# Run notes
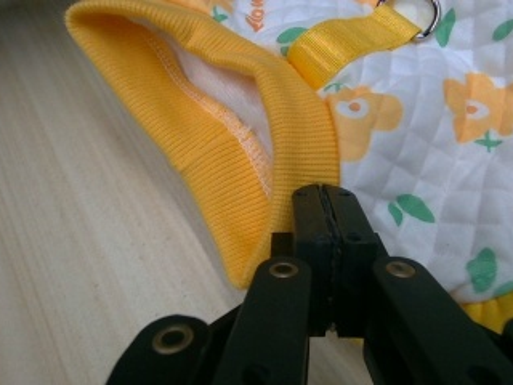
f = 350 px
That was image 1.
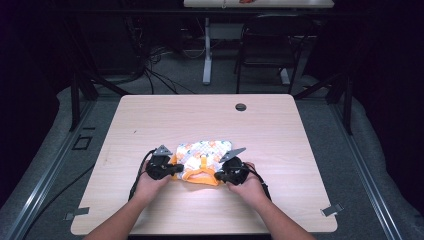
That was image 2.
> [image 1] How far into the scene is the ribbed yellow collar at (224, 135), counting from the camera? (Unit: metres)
0.106 m.
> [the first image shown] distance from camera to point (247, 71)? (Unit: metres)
Approximately 0.098 m.
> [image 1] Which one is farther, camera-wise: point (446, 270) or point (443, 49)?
Point (443, 49) is deeper.
